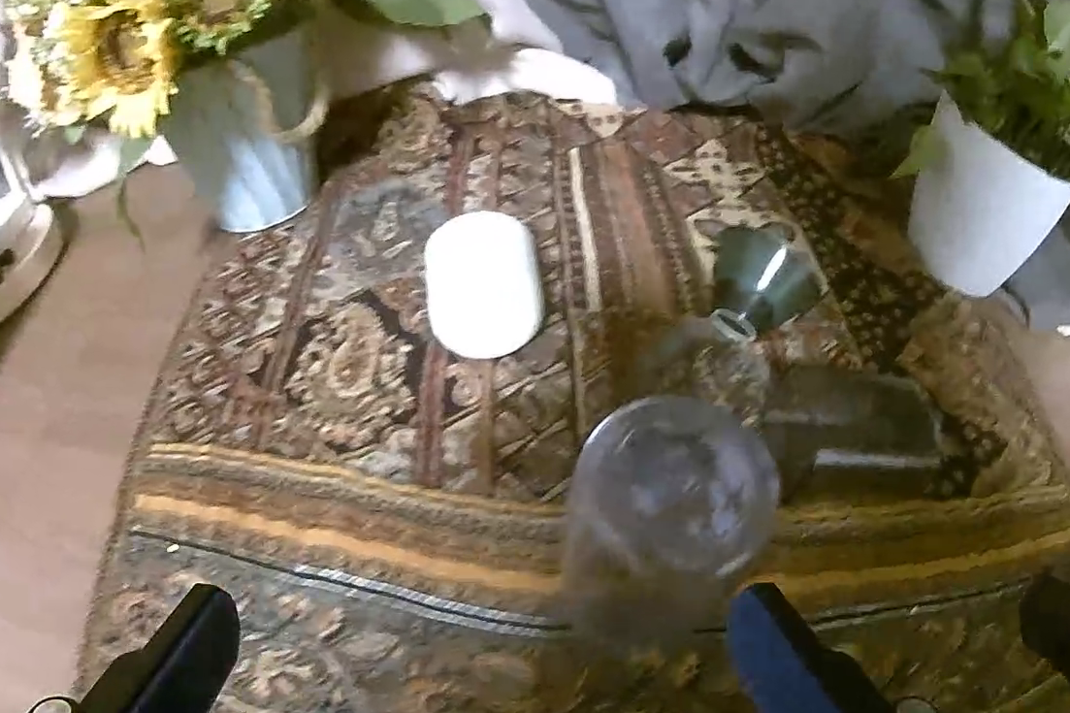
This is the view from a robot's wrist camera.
Planning a pinch grasp: is the white cup at (483,285) narrower than the 0.09 meters finger gap?
A. No B. Yes
B
Compare the depth of the green cup at (767,280) and the sunflower vase at (248,159); which is closer to the camera?
A. the green cup B. the sunflower vase
A
Camera-to-patterned cloth at (394,537) range?
A. 0.558 meters B. 0.297 meters
B
how far apart the white cup at (483,285) and the green cup at (767,280)
A. 0.348 meters B. 0.700 meters C. 0.086 meters D. 0.173 meters
D
